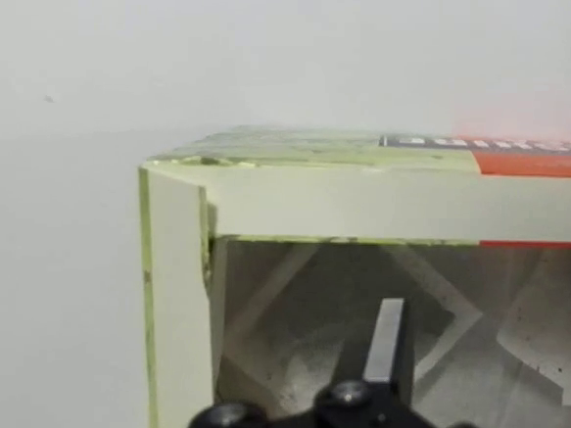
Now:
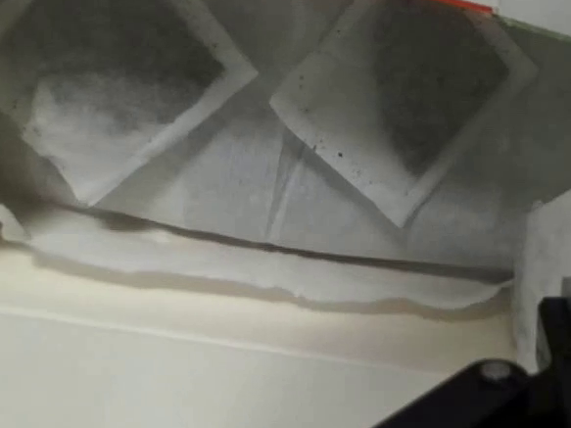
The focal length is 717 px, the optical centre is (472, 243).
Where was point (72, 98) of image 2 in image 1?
[323, 365]
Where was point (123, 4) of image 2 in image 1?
[361, 278]
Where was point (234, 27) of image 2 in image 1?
[458, 280]
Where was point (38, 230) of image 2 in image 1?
out of view
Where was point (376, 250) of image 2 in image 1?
out of view
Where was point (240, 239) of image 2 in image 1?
out of view
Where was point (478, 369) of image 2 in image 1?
on the gripper
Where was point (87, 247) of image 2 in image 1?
out of view
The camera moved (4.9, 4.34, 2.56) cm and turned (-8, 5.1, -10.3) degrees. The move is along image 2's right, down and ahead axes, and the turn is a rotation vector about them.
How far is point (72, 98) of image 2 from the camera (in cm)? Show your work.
Same point in image 1: (323, 365)
Lens distortion: small
With the camera's turn undone = (323, 365) rotated by (8, -5.1, 10.3) degrees = (246, 231)
Shift in x = 246 - 72 = 174 px
Pixels from centre = 246 - 472 = -226 px
Depth = (focal length × move right - pixels from centre × move ahead) / shift = (717 × 4.9 - (-226) × 2.56) / 174 = (3513.3 - (-578.56)) / 174 = 4091.86 / 174 = 23.5 cm
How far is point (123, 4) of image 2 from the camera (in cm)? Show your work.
Same point in image 1: (361, 278)
Lens distortion: small
With the camera's turn undone = (361, 278) rotated by (8, -5.1, 10.3) degrees = (299, 151)
Shift in x = 299 - 123 = 176 px
Pixels from centre = 299 - 472 = -173 px
Depth = (focal length × move right - pixels from centre × move ahead) / shift = (717 × 4.9 - (-173) × 2.56) / 176 = (3513.3 - (-442.88)) / 176 = 3956.18 / 176 = 22.5 cm
